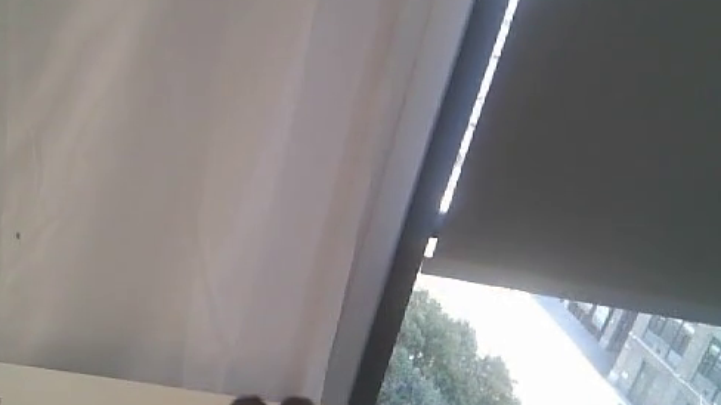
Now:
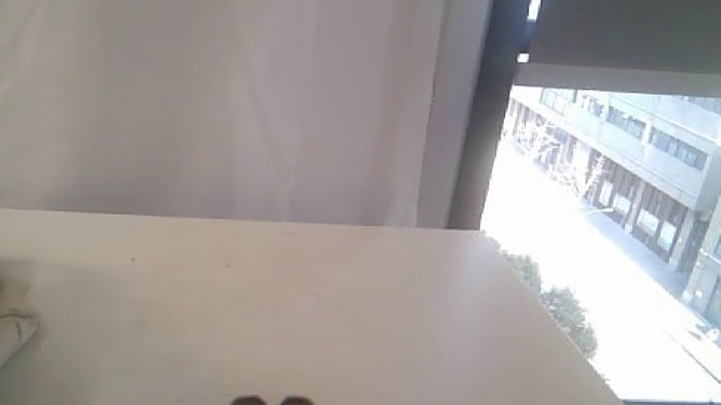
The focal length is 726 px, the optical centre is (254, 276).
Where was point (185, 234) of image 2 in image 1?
[142, 399]
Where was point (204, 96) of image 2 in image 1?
[171, 291]
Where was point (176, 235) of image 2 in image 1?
[135, 401]
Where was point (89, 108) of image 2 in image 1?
[81, 291]
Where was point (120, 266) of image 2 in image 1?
out of view
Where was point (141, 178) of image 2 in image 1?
[113, 342]
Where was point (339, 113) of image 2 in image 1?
[272, 312]
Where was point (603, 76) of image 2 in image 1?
[490, 273]
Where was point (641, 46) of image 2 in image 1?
[520, 257]
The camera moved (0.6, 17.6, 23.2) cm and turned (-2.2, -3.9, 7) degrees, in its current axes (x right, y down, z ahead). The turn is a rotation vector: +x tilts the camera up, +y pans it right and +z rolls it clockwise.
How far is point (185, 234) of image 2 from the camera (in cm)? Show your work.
In image 1: (142, 399)
Lens distortion: small
With the camera's turn undone = (142, 399) rotated by (2.2, 3.9, -7) degrees = (206, 379)
Shift in y = 379 − 234 = 145 px
Pixels from centre = 379 − 276 = 103 px
Depth = (focal length × move down − pixels from centre × move ahead) / shift = (726 × 17.6 − 103 × 23.2) / 145 = (12777.6 − 2389.6) / 145 = 10388 / 145 = 71.6 cm
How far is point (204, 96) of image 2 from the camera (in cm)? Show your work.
In image 1: (171, 291)
Lens distortion: small
With the camera's turn undone = (171, 291) rotated by (2.2, 3.9, -7) degrees = (221, 270)
Shift in y = 270 − 96 = 174 px
Pixels from centre = 270 − 276 = -6 px
Depth = (focal length × move down − pixels from centre × move ahead) / shift = (726 × 17.6 − (-6) × 23.2) / 174 = (12777.6 − (-139.2)) / 174 = 12916.8 / 174 = 74.2 cm
